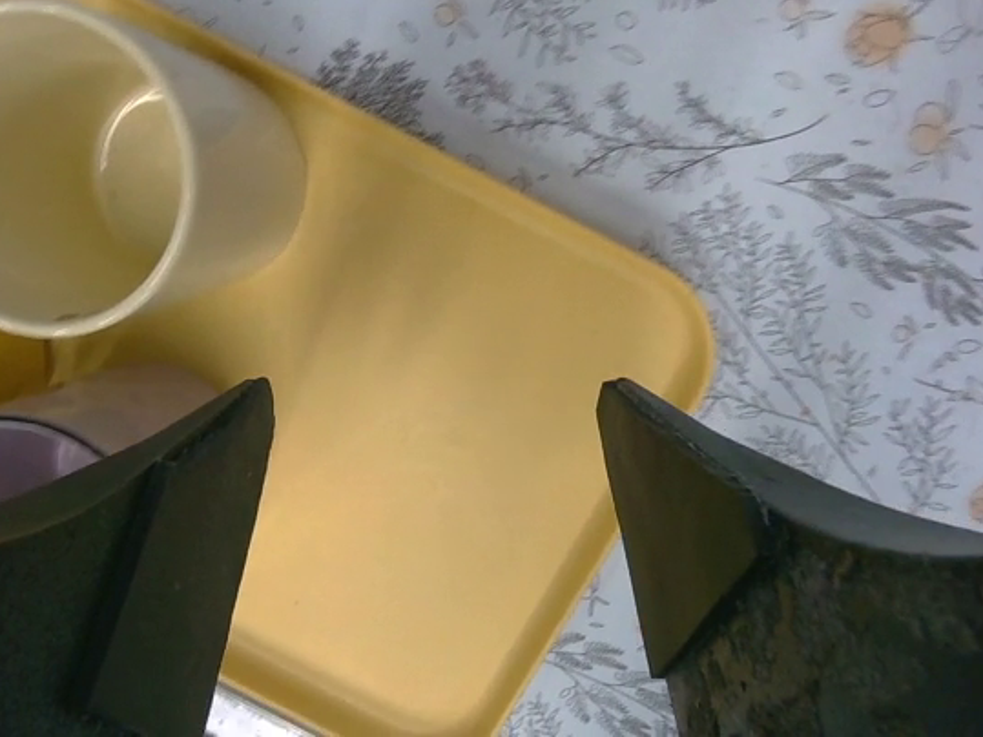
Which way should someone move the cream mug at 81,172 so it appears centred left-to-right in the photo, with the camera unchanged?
Right.
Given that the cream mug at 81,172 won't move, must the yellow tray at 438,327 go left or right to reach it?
Left.
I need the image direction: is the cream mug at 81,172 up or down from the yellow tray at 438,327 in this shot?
Up.
